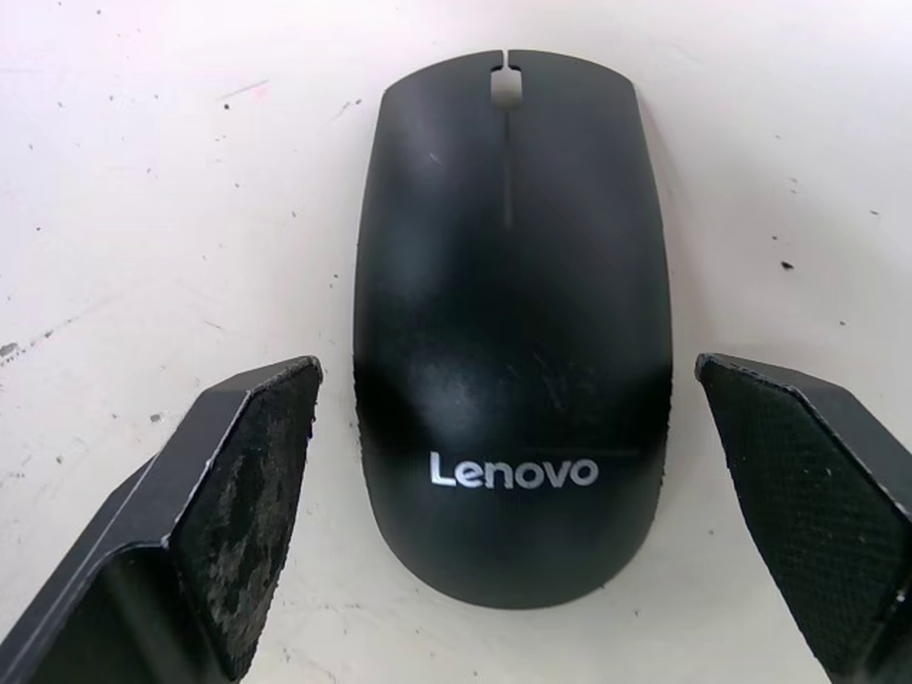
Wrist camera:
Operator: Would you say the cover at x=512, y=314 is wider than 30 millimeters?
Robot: Yep
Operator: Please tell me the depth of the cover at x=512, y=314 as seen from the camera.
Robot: 9.4 centimeters
